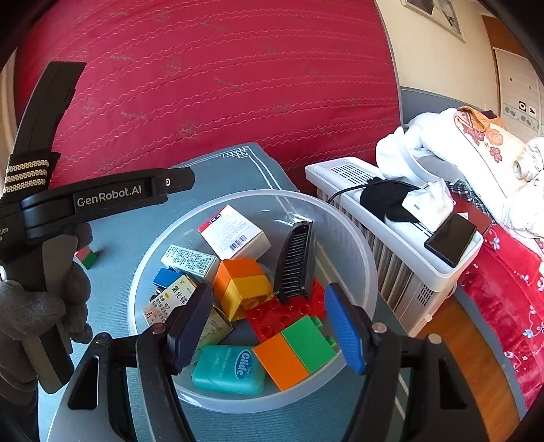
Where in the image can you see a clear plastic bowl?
(360,258)

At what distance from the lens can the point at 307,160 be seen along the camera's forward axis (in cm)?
73.2

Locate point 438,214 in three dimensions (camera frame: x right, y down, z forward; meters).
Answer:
(0.333, -0.036, 0.307)

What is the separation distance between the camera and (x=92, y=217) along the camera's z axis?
0.072 meters

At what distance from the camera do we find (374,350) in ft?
0.212

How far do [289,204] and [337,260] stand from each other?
8.4cm

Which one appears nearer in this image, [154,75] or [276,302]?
[276,302]

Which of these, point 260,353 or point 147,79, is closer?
point 260,353

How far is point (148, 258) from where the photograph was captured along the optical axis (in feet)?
0.660

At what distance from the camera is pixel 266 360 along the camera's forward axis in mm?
101

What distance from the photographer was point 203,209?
246 millimetres

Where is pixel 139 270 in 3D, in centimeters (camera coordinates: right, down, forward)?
(-13.6, 4.0, 19.0)

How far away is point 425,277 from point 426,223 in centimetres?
10.8

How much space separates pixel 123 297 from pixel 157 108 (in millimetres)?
573

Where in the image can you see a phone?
(451, 238)

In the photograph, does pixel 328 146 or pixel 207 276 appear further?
pixel 328 146

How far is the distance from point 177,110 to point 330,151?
56.6 centimetres

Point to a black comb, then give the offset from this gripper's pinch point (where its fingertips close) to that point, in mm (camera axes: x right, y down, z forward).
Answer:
(296, 260), offset (21, -14, 35)

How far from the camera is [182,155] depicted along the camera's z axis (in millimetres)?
598

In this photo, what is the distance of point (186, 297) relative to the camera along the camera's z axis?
14.2 centimetres

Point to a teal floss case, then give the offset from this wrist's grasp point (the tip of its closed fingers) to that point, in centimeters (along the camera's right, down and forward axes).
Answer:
(230,369), offset (-2.7, 5.5, -1.2)

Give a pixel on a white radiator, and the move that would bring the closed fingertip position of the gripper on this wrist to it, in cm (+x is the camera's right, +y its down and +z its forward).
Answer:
(391, 238), offset (24.3, -2.5, 23.3)
